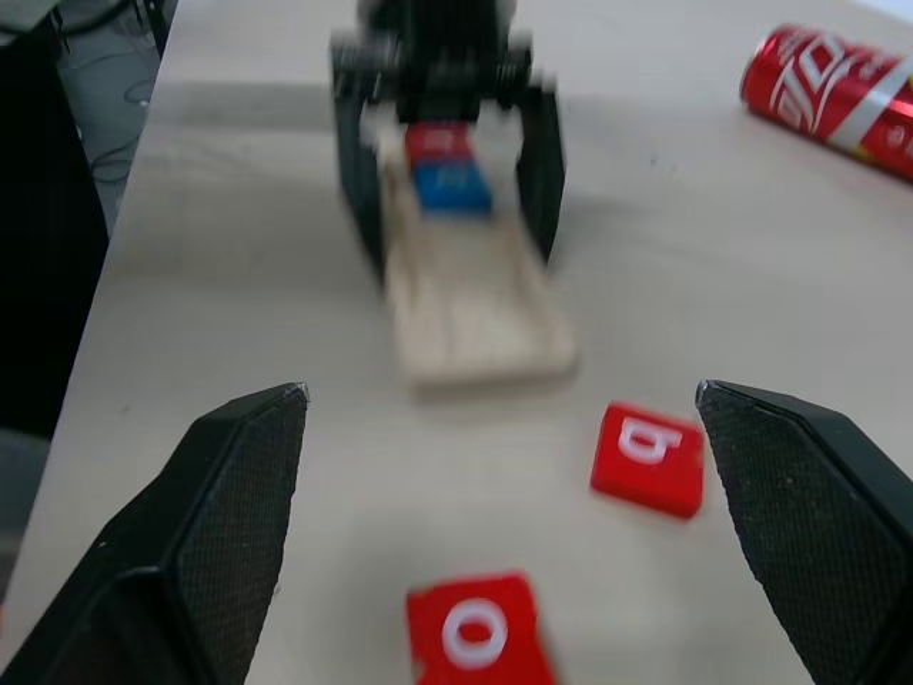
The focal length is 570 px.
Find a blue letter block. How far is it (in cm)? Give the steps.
Pixel: (452, 187)
Edges: (417, 187), (487, 187)
Apparent span = 487 - 417 = 70 px
Physical span ≈ 3.0 cm
Depth = focal length * physical span / apparent span = 570 * 3.0 / 70 = 24.4 cm
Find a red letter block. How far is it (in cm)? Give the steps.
Pixel: (438, 143)
Edges: (407, 145), (468, 140)
Apparent span = sqrt((468 - 407)^2 + (145 - 140)^2) = 61 px
Physical span ≈ 2.9 cm
Depth = focal length * physical span / apparent span = 570 * 2.9 / 61 = 27.1 cm
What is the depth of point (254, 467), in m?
0.075
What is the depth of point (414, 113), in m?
0.229
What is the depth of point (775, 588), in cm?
7.8
